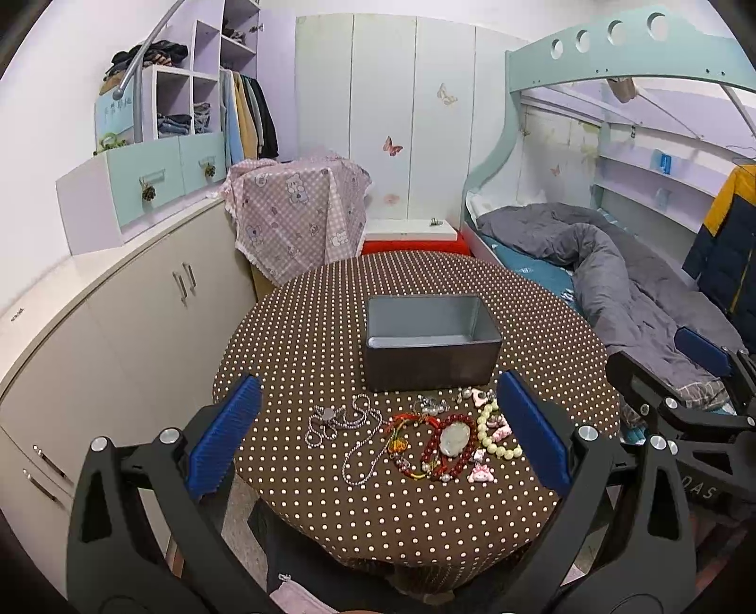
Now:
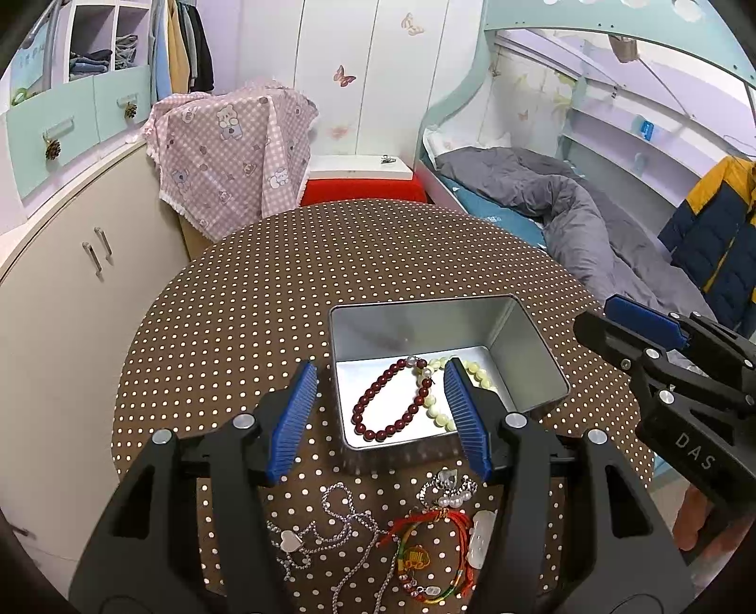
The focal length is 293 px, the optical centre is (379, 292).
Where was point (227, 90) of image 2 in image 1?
[291, 158]
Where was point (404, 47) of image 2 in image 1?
[442, 116]
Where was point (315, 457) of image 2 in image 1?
[353, 380]
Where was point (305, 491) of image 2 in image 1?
[343, 397]
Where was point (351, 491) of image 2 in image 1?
[370, 399]
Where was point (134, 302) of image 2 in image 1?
[210, 329]
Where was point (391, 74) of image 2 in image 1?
[433, 143]
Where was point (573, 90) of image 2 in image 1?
[598, 137]
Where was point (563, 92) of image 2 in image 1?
[589, 141]
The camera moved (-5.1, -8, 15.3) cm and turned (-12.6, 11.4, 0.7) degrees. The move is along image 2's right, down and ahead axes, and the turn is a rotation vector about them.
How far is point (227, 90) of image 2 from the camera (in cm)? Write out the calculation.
In image 1: (291, 158)
Lens distortion: too large to triangulate
Depth: about 108.9 cm
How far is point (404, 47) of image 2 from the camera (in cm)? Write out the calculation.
In image 1: (442, 116)
Lens distortion: too large to triangulate
Depth: about 118.7 cm
